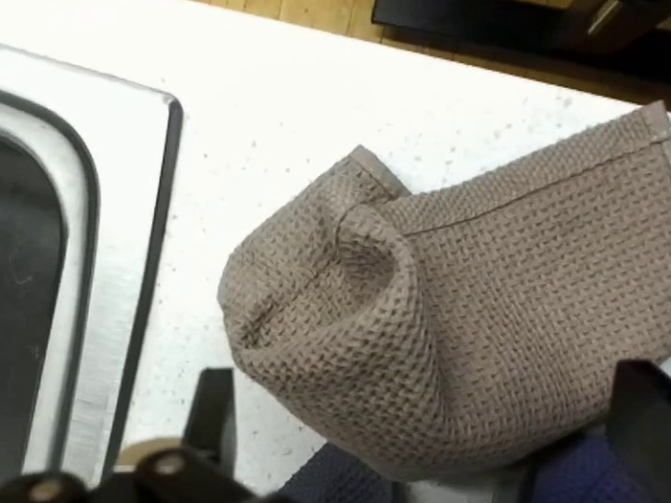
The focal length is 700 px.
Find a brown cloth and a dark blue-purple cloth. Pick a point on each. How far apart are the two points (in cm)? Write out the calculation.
Brown cloth: pixel (397, 315), depth ≈ 23.6 cm
Dark blue-purple cloth: pixel (589, 501), depth ≈ 27.0 cm
Offset in the image plane ≈ 10.7 cm
Depth offset = 27.0 − 23.6 = 3.4 cm
Straight-line distance = √(offset in the image plane² + depth offset²) = √(10.7² + 3.4²) = 11.2 cm
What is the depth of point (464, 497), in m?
0.33
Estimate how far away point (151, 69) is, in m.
0.33
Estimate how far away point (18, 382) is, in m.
0.51
